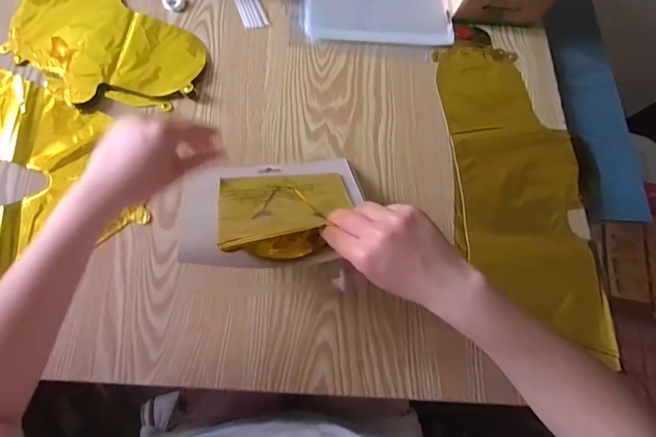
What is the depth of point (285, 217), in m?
0.455
